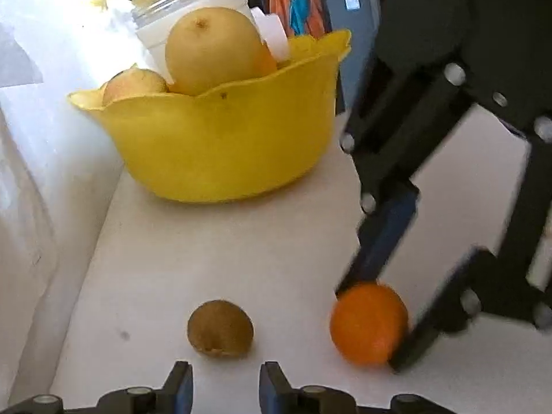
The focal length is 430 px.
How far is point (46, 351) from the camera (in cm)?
19.9
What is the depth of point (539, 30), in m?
0.091
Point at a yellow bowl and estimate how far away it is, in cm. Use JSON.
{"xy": [227, 139], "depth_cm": 25.2}
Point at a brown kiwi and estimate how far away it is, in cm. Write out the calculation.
Location: (219, 328)
Endpoints: (187, 326), (254, 331)
Size in the image = √((254 − 187)² + (331 − 326)²) = 67 px
Physical size ≈ 2.9 cm
Distance from the camera = focal length × physical size / size in the image = 430 × 2.9 / 67 = 18.6 cm
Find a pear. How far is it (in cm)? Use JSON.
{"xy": [213, 51], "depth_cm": 20.4}
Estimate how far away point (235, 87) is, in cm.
21.9
